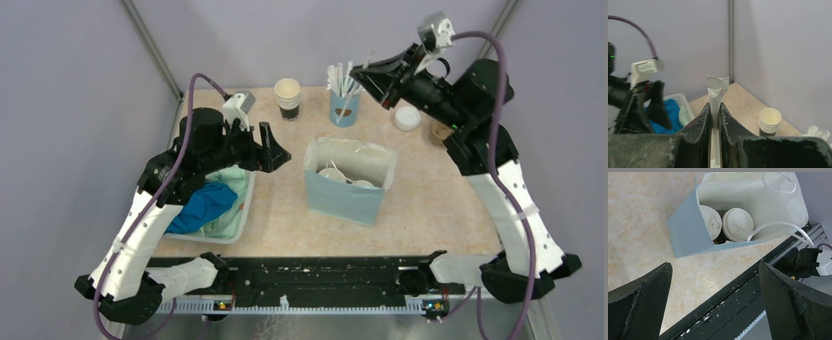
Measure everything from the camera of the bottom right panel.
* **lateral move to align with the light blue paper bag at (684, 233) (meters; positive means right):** -0.065
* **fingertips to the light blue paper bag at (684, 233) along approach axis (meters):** 0.173
